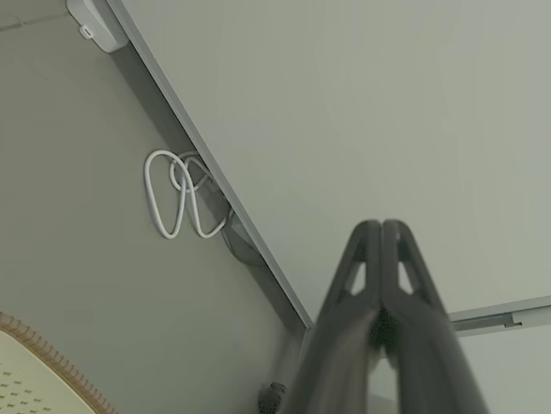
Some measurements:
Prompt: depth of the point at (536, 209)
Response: 699 millimetres.

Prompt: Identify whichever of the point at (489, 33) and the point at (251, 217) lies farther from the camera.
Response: The point at (251, 217).

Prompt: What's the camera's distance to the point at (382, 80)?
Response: 665 millimetres.

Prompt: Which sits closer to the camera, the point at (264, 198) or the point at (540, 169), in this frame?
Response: The point at (540, 169).

